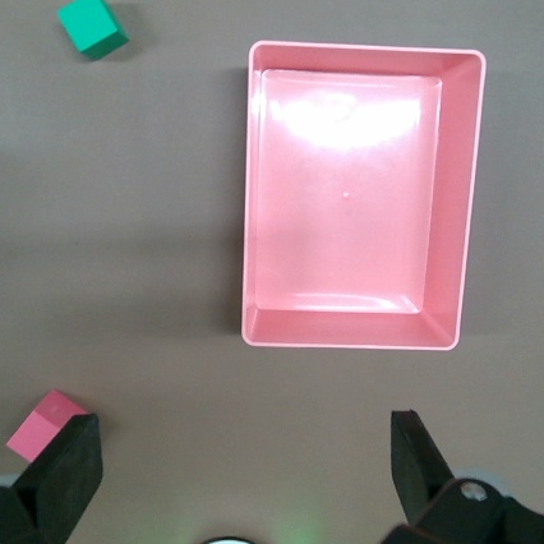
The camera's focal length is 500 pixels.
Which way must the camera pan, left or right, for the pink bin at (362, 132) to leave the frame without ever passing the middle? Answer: left
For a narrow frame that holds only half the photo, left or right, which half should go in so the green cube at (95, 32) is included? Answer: left
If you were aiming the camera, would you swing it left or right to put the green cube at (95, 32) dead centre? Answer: left
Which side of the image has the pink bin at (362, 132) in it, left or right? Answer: right
